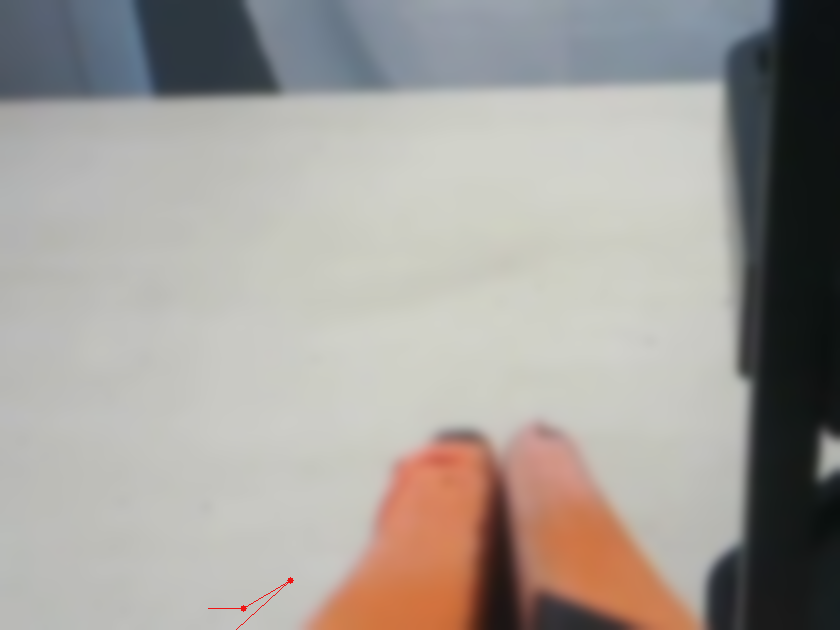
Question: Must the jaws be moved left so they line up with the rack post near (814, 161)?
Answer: Nope

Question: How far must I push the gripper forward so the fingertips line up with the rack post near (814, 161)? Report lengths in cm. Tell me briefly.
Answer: 7.8cm more.

